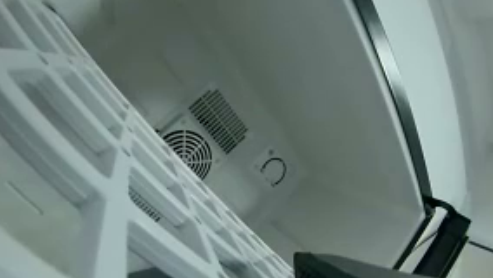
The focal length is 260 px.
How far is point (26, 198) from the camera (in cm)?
25.1
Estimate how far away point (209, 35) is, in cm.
32.6
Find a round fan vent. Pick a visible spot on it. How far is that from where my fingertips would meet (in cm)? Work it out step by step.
Where the fingertips would meet: pixel (271, 241), depth ≈ 11.0 cm
Round fan vent: pixel (193, 150), depth ≈ 33.4 cm
Forward = object depth − fingertip depth = 33.4 − 11.0 = 22.4 cm
Right of the fingertips ≈ -8.6 cm
Down from the fingertips ≈ -1.6 cm
Total distance = √(forward² + right² + down²) = √(22.4² + (-8.6)² + (-1.6)²) = 24.0 cm
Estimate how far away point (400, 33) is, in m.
1.082
